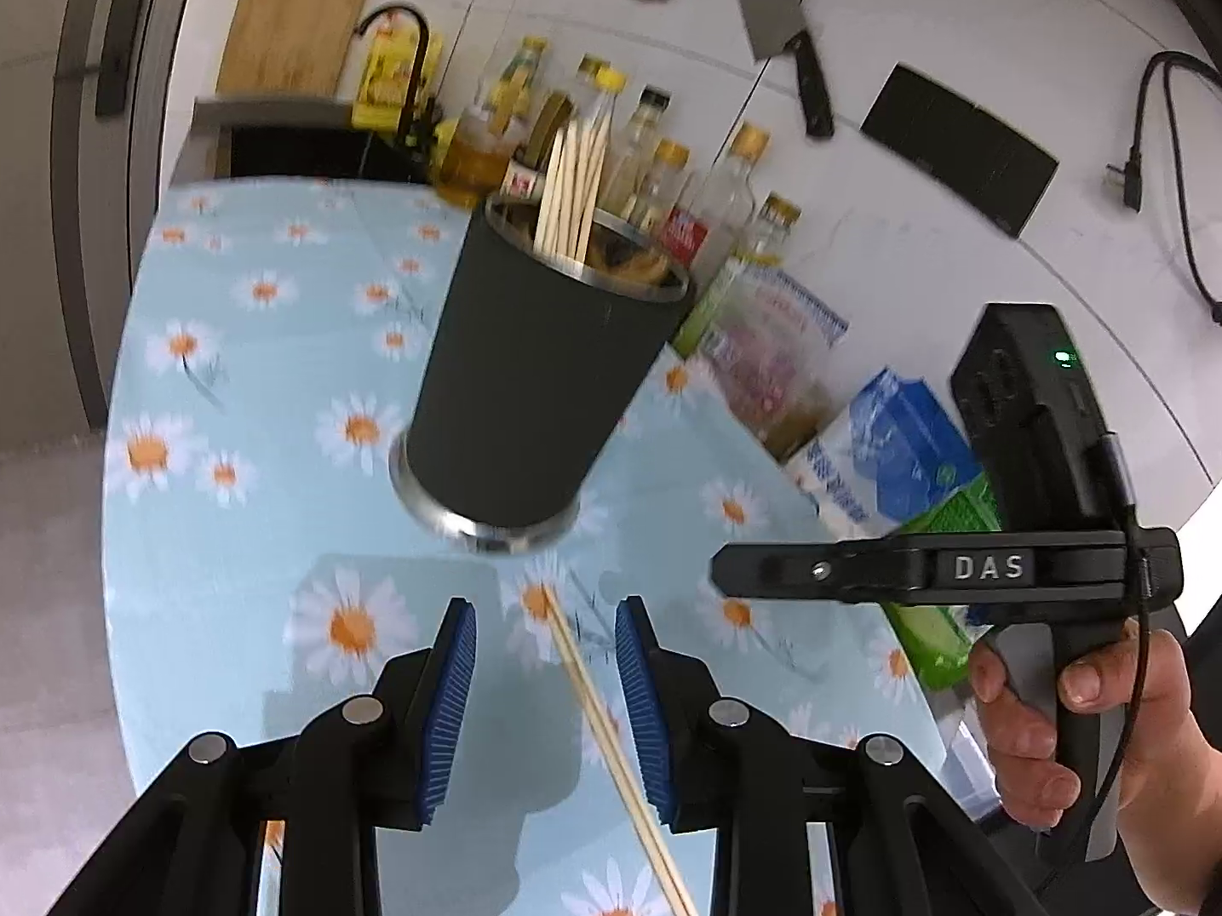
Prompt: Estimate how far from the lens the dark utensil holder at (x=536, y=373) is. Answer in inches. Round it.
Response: About 8 inches.

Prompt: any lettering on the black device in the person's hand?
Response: Yes, it reads DAS in light letters.

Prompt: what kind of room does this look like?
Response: It looks like a kitchen.

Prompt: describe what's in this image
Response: A gripper's two jaws are over a table near a dark container of thin wooden sticks, with bottles and packets behind and a hand holding a second black device on the right.

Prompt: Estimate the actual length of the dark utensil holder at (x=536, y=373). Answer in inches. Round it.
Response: About 7 inches.

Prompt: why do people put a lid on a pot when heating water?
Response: The lid traps heat and steam, so the water boils sooner.

